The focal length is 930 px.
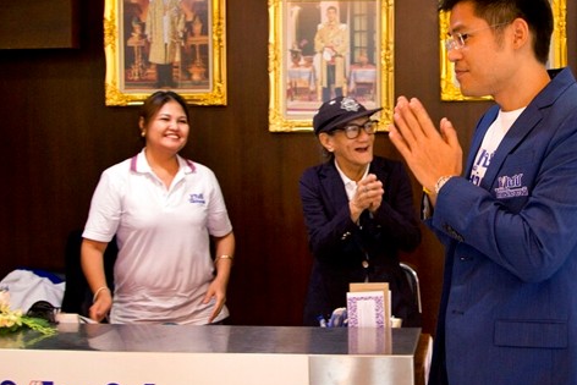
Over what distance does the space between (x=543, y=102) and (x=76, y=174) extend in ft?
9.89

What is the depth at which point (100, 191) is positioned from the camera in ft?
12.4

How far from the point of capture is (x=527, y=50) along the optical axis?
2.11m

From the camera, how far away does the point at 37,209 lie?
15.2 feet

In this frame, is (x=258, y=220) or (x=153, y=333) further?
(x=258, y=220)

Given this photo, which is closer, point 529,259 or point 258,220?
point 529,259

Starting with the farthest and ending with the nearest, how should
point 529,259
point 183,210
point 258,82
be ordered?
point 258,82, point 183,210, point 529,259

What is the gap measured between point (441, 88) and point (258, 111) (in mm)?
889

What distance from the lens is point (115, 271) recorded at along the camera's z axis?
3.83 meters

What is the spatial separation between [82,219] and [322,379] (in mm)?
2738

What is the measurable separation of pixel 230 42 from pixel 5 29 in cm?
108

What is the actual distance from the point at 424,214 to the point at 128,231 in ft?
5.79

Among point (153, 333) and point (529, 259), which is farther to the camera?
point (153, 333)

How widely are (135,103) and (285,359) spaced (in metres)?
2.63

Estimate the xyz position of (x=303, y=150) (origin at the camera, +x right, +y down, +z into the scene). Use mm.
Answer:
(74, -203, 4518)

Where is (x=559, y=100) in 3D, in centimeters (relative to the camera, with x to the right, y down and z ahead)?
(59, -20, 203)

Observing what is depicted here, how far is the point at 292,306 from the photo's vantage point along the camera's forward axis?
4576mm

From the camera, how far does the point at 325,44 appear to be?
4.45m

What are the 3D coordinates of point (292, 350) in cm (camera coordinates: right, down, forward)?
(1, 37, 218)

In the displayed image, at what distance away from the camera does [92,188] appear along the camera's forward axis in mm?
4599

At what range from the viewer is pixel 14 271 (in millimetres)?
4489

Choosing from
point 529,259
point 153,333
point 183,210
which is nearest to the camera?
point 529,259

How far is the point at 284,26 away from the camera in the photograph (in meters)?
4.46
